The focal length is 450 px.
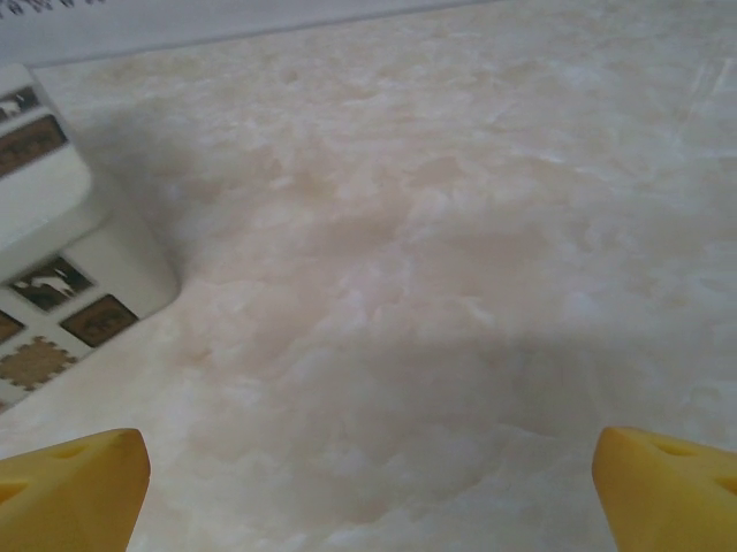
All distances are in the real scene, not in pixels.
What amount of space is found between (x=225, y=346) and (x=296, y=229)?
8.5cm

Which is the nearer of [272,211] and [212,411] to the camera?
[212,411]

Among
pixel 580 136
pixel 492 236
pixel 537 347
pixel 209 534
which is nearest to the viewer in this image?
pixel 209 534

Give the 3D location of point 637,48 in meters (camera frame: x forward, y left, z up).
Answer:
(0.334, -0.200, 0.173)

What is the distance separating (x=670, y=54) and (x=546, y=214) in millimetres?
185

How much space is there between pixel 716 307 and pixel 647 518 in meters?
0.177

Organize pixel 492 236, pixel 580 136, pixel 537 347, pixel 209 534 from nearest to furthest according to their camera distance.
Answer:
pixel 209 534 → pixel 537 347 → pixel 492 236 → pixel 580 136

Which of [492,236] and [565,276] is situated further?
[492,236]

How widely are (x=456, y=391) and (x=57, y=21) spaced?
0.566 meters

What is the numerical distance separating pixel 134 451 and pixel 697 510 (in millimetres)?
98

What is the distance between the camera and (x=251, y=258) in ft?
0.898

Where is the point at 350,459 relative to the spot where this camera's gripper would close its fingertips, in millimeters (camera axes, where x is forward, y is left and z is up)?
(103, 8, -42)

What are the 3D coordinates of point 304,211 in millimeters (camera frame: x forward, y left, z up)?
(289, 41, 45)

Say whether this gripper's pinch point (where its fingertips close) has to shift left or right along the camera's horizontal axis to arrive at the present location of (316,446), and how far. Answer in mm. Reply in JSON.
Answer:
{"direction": "left", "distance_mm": 24}

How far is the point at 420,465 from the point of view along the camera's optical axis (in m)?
0.191

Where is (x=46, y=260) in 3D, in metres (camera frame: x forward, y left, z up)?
(0.203, 0.146, 0.009)

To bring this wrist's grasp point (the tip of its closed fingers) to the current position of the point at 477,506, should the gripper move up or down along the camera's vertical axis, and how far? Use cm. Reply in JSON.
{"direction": "down", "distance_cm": 5.4}

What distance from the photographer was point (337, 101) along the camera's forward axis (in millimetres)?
354

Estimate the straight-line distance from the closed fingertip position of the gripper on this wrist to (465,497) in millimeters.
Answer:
109

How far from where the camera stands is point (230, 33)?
0.471 m

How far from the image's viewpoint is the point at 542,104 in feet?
1.032

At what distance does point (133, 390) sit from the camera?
233 mm

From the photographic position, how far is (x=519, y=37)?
1.206ft

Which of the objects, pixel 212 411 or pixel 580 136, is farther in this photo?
pixel 580 136

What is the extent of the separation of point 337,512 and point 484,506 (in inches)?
2.32

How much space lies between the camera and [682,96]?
0.297 metres

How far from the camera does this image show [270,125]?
349 millimetres
